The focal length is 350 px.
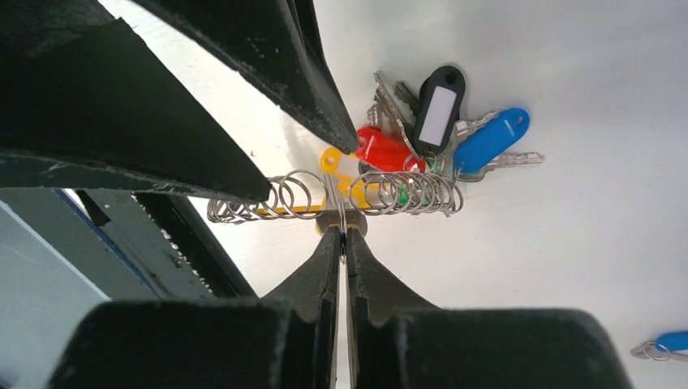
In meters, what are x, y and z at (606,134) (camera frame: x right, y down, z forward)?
(0.148, -0.035, 0.197)

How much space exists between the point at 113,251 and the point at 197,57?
21.0 cm

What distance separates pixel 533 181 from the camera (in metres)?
0.221

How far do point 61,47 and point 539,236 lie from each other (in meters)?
0.271

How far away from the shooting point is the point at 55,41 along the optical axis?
7.7 centimetres

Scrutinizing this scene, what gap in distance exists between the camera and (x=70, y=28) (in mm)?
83

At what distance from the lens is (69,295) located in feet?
1.199

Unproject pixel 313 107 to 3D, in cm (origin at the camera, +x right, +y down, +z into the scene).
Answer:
(-0.8, -2.2, 8.6)

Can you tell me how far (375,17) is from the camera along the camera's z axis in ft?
0.576

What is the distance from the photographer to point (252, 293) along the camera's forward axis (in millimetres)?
352

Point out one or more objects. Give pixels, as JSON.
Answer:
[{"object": "keyring", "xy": [373, 194]}]

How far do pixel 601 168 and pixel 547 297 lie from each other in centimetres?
12.6

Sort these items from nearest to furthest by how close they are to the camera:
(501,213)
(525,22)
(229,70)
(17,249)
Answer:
(525,22)
(229,70)
(501,213)
(17,249)

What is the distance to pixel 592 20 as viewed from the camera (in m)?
0.164

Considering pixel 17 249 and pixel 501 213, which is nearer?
pixel 501 213

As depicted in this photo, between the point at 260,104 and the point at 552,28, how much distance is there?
161mm

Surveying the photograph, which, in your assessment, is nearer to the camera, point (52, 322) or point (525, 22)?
point (525, 22)

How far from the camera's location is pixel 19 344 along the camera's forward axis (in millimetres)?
442
